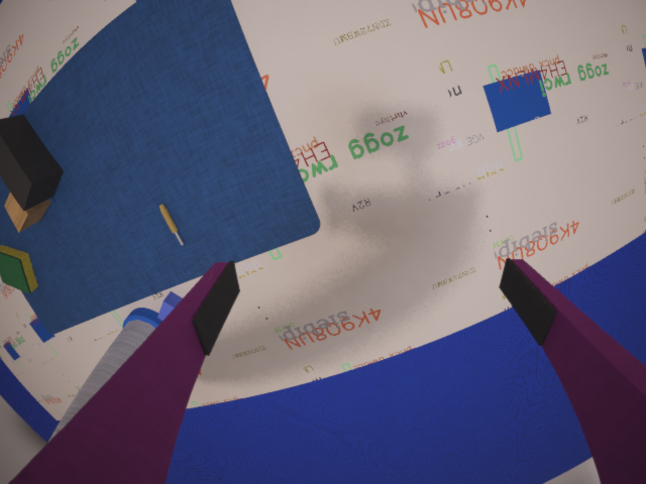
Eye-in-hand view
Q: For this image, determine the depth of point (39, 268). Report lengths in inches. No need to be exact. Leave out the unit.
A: 15
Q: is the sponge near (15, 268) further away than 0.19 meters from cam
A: yes
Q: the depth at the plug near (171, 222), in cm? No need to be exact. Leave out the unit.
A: 33
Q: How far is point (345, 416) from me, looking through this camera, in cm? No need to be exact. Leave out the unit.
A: 143
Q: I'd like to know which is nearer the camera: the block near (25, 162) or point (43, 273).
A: block near (25, 162)
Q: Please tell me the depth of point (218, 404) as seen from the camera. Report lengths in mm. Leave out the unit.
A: 1435
